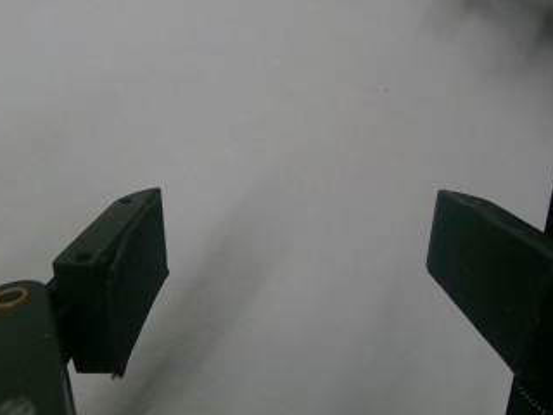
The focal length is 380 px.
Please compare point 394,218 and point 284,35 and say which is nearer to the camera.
That's point 394,218.
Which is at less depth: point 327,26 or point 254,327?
Point 254,327 is closer.
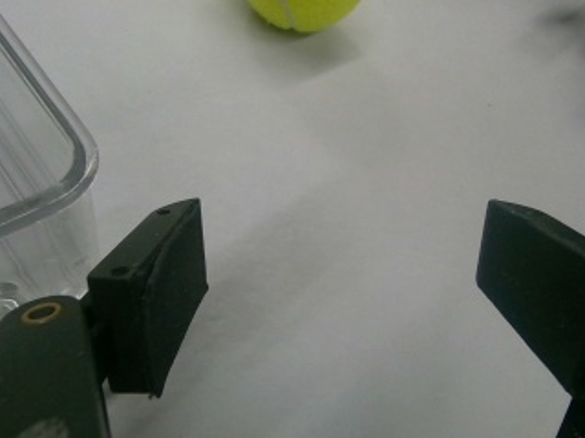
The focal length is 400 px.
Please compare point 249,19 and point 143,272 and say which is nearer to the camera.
That's point 143,272.
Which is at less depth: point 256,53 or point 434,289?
Point 434,289 is closer.
